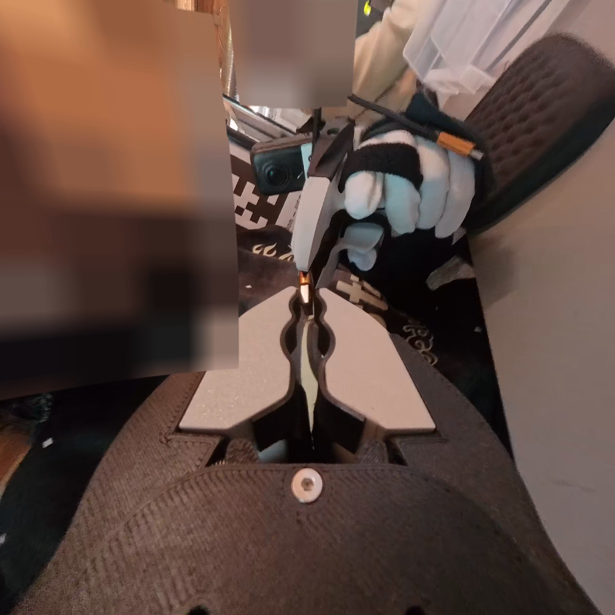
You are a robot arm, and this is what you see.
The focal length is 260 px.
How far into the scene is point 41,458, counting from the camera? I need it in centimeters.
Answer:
19.4
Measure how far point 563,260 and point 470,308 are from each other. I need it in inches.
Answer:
3.1
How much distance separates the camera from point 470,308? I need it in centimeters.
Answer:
22.5
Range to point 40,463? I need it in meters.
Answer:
0.193
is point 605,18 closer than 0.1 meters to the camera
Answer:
No
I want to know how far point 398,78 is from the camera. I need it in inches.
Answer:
29.3
